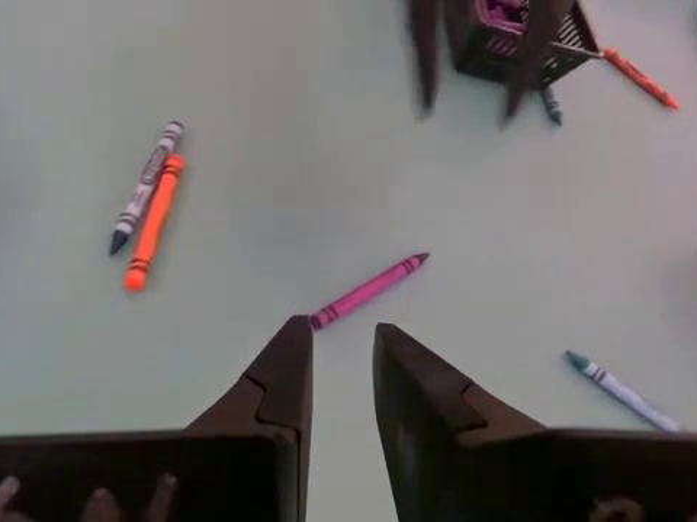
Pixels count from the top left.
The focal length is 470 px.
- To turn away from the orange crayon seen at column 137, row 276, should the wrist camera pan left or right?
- Right.
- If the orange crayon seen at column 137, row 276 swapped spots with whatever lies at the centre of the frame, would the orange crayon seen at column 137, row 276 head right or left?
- Right.
